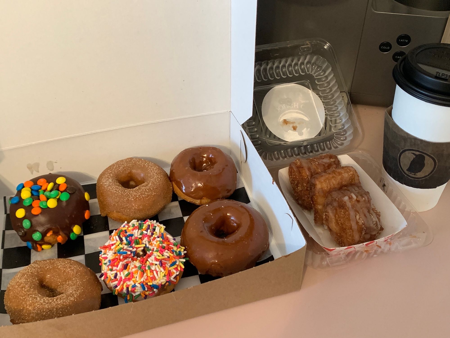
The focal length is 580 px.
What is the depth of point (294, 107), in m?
0.696
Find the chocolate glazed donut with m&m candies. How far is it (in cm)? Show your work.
Position in the image: (49, 210)
Endpoints: (13, 227), (86, 192)
Span in the image = sqrt((86 - 13)^2 + (227 - 192)^2) = 81 px
Real span: about 8.3 cm
Depth = focal length * real span / span in the image = 580 * 8.3 / 81 = 59.4 cm
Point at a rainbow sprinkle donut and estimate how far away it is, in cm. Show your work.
Position in the image: (141, 261)
Endpoints: (102, 269), (185, 251)
Span in the image = sqrt((185 - 102)^2 + (269 - 251)^2) = 85 px
Real span: about 7.9 cm
Depth = focal length * real span / span in the image = 580 * 7.9 / 85 = 53.9 cm
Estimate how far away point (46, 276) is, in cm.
54.2
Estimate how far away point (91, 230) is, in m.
0.620
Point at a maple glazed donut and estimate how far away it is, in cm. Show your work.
Position in the image: (51, 290)
Endpoints: (4, 299), (100, 282)
Span in the image = sqrt((100 - 4)^2 + (299 - 282)^2) = 97 px
Real span: about 8.8 cm
Depth = focal length * real span / span in the image = 580 * 8.8 / 97 = 52.6 cm
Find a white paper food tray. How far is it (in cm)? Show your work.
Position in the image: (323, 233)
Endpoints: (288, 202), (404, 219)
Span in the image = sqrt((404 - 288)^2 + (219 - 202)^2) = 117 px
Real span: about 12.0 cm
Depth = focal length * real span / span in the image = 580 * 12.0 / 117 = 59.5 cm
